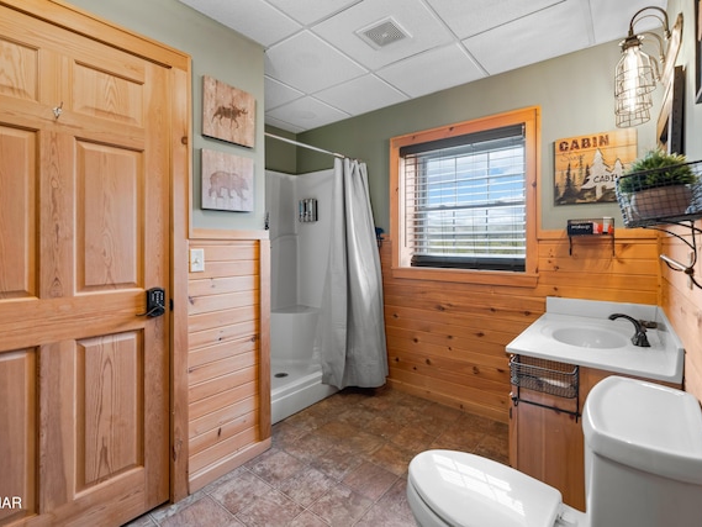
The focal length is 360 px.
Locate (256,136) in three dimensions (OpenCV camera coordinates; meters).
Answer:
(-0.55, -0.73, 2.09)

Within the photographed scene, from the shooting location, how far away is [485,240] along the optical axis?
8.58ft

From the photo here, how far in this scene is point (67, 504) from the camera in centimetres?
148

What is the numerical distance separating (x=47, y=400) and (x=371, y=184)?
2494 mm

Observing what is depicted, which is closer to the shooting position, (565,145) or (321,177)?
(565,145)

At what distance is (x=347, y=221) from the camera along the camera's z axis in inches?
113

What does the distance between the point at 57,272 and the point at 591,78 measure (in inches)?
114

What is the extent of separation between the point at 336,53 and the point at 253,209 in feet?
3.55

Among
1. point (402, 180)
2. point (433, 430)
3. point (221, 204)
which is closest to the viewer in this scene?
point (221, 204)

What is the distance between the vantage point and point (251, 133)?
6.70ft

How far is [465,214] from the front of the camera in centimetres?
272

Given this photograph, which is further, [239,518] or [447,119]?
[447,119]

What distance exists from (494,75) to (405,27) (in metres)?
0.86

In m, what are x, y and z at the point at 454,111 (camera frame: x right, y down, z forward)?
(0.77, -1.13, 2.65)

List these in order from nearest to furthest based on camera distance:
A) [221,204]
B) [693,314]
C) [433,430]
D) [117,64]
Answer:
[693,314]
[117,64]
[221,204]
[433,430]

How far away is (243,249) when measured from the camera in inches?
80.3

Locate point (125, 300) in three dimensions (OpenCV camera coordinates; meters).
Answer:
(-0.99, 0.16, 1.61)

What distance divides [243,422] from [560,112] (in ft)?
8.75

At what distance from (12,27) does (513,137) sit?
8.43 ft

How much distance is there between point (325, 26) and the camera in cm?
194

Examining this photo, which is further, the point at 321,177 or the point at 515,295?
the point at 321,177

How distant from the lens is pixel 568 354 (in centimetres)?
147

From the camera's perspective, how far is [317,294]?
3460mm
